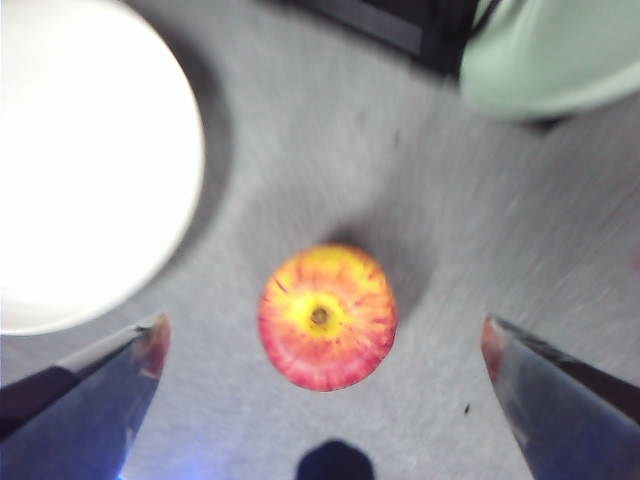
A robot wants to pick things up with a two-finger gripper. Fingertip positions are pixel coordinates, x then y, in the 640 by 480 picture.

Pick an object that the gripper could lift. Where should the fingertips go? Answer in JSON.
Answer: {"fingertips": [[246, 287], [410, 339]]}

